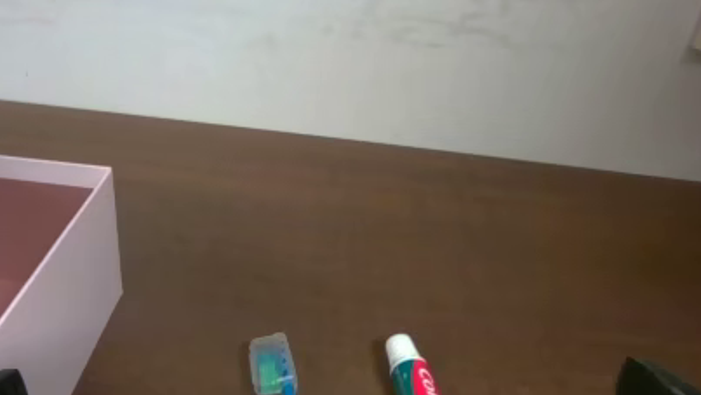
(1) From where this photo was taken, how far away is the spot at pixel (39, 187)?
Solution: 308 millimetres
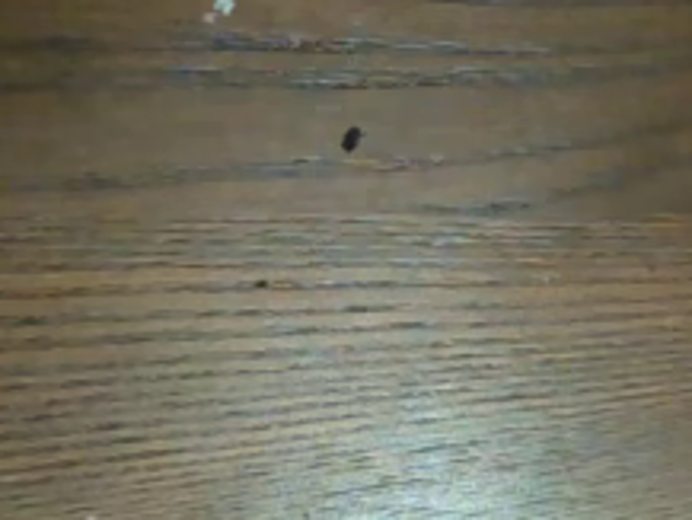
(2) From where this photo was taken, how far away is the spot at pixel (285, 489)?
Solution: 135 millimetres
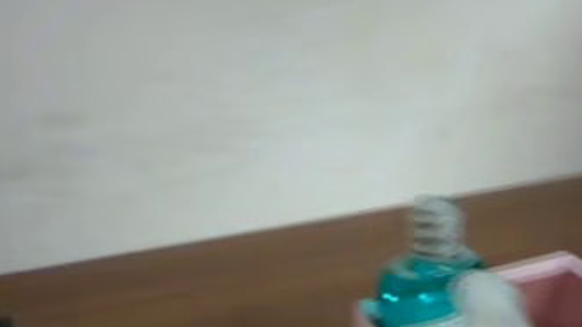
(3) From where this photo was taken, how far away is the spot at pixel (420, 180)?
Solution: 757 millimetres
